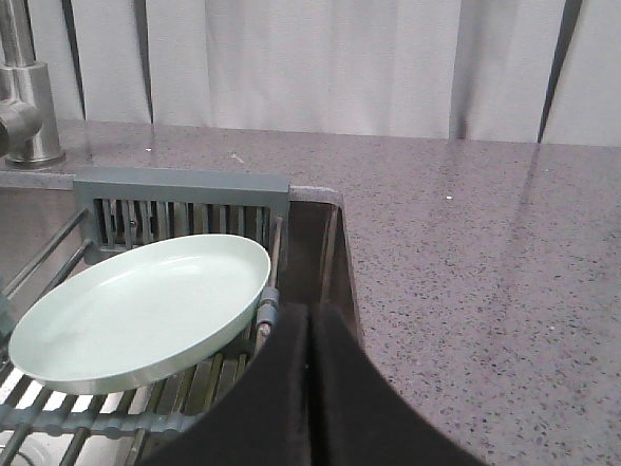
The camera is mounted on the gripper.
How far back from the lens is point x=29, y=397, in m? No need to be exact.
0.36 m
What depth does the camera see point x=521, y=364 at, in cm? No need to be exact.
28 cm
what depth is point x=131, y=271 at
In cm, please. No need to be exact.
45 cm
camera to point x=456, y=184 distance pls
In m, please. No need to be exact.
0.51 m
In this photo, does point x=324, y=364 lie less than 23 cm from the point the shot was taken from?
yes
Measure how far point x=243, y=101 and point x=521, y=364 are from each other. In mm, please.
468 mm
